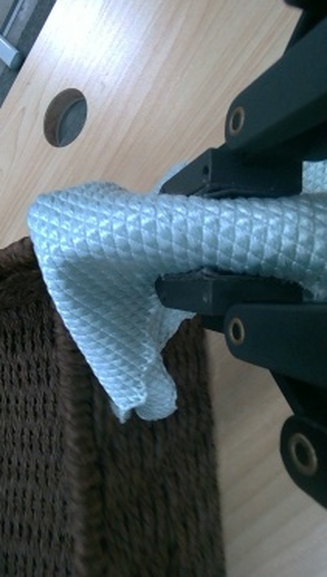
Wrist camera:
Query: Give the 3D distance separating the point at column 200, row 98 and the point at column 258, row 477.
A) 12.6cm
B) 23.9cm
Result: B) 23.9cm
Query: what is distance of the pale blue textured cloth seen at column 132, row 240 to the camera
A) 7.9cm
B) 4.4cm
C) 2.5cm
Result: A) 7.9cm
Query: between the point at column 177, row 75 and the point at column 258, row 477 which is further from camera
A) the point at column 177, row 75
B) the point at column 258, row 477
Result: A) the point at column 177, row 75
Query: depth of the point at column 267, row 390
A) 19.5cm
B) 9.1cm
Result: A) 19.5cm
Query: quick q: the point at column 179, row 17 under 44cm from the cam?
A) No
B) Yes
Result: B) Yes
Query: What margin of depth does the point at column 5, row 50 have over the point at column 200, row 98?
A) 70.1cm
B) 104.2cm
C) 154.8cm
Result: B) 104.2cm
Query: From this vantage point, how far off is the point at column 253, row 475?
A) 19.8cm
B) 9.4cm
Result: A) 19.8cm
